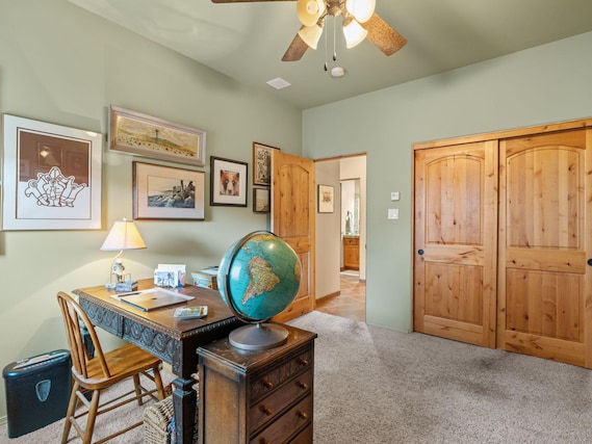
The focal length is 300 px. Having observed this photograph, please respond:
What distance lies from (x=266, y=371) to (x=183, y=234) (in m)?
2.12

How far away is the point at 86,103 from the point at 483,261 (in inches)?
150

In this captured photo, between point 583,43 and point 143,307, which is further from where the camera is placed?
point 583,43

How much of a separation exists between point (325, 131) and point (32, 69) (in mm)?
3016

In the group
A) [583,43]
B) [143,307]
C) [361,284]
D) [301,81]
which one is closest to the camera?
[143,307]

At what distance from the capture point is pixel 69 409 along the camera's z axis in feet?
5.79

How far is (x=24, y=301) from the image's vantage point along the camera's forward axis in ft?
6.85

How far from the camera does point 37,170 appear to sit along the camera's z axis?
211cm

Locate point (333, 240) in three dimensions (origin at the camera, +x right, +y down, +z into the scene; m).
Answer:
(0.66, 0.32, 5.13)

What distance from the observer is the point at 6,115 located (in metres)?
2.00

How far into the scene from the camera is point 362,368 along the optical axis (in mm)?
2585

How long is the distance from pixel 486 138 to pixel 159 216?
3.27 meters

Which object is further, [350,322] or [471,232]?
[350,322]

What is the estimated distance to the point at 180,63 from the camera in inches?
116

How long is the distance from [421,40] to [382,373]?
292 centimetres

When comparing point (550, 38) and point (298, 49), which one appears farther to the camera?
point (550, 38)

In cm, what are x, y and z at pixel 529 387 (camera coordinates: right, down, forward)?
(181, 129, 225)

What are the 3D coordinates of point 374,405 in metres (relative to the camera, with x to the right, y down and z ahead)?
(0.55, 1.28, 2.07)

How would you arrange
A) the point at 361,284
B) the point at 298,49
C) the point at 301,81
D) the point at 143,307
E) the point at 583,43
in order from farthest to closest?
the point at 361,284 > the point at 301,81 > the point at 583,43 > the point at 298,49 > the point at 143,307

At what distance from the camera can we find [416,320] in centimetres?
342

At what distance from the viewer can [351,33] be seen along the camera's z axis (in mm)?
1819

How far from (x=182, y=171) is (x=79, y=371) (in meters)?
1.82

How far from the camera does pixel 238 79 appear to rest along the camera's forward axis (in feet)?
11.3
